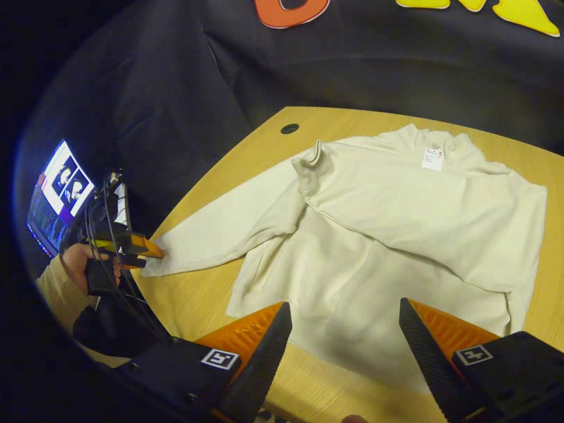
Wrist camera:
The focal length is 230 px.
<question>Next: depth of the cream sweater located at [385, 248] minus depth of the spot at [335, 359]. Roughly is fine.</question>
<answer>Approx. 0.06 m</answer>
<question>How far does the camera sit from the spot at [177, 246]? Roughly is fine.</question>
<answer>Approx. 0.48 m</answer>
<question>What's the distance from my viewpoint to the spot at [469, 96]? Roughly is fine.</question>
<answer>Approx. 0.30 m</answer>
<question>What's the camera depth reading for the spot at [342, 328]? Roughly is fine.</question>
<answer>Approx. 0.24 m</answer>
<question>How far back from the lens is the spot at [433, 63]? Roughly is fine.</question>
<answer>Approx. 0.29 m</answer>
